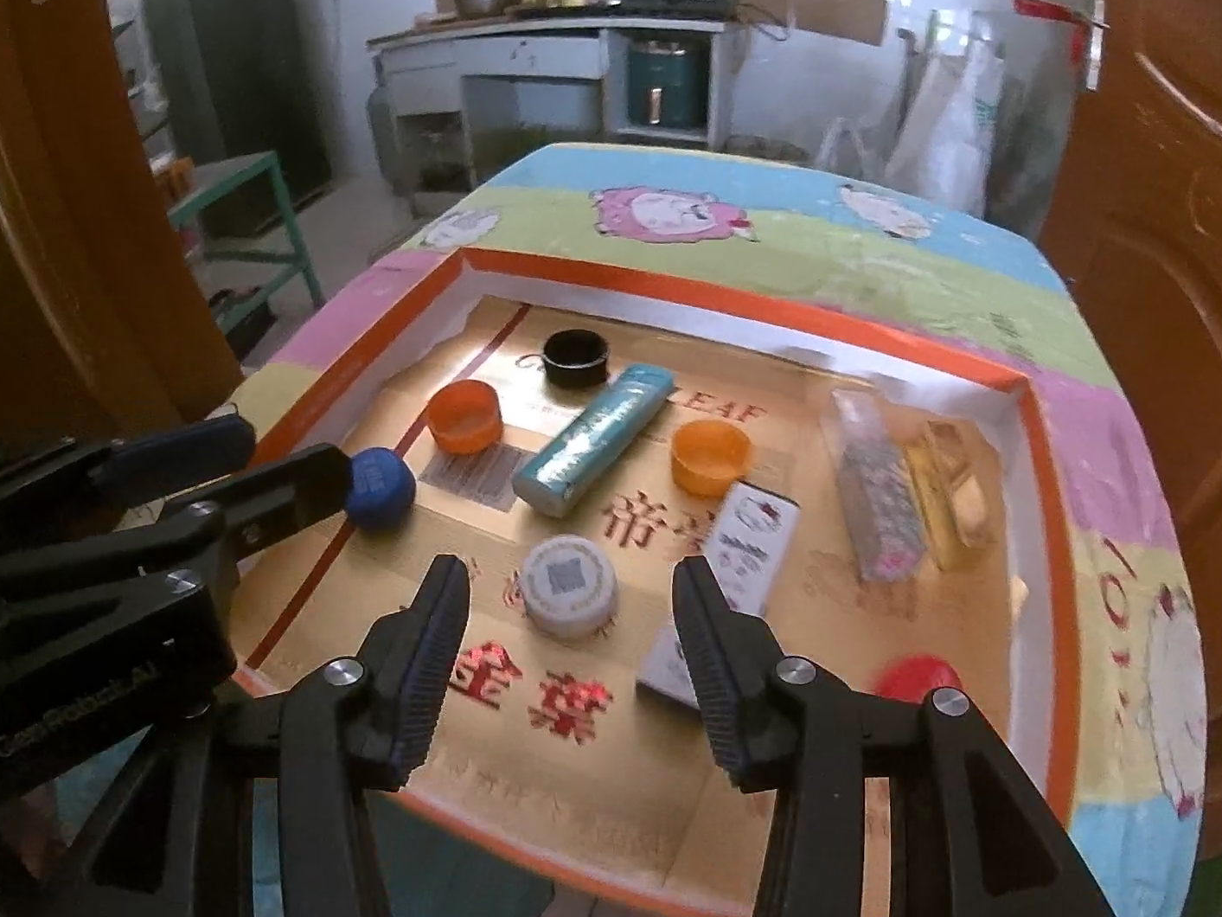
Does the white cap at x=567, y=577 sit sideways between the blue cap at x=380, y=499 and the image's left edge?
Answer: no
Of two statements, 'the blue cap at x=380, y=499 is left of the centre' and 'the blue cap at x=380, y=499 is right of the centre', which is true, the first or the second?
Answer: the first
